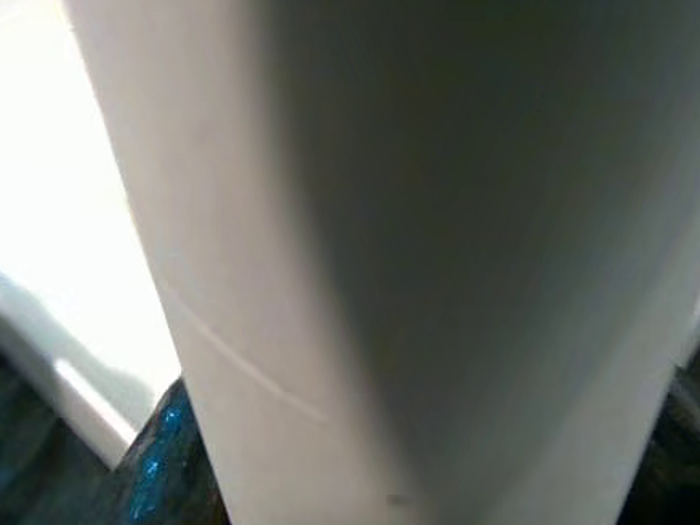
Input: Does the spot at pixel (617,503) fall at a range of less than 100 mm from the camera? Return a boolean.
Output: True
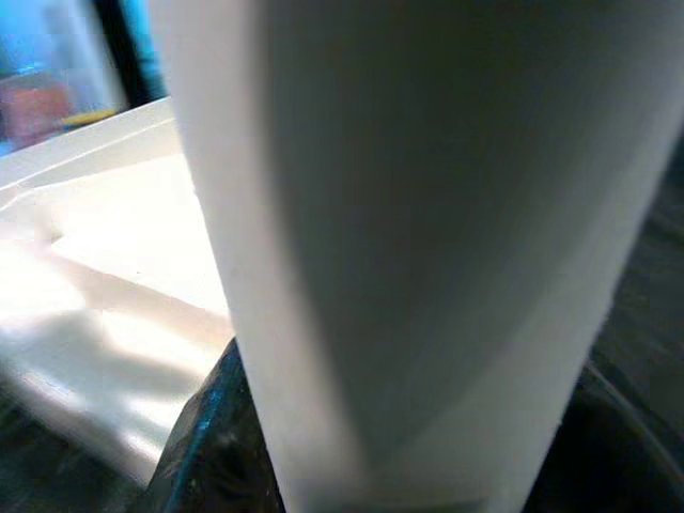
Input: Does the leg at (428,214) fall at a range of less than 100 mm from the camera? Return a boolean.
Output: True
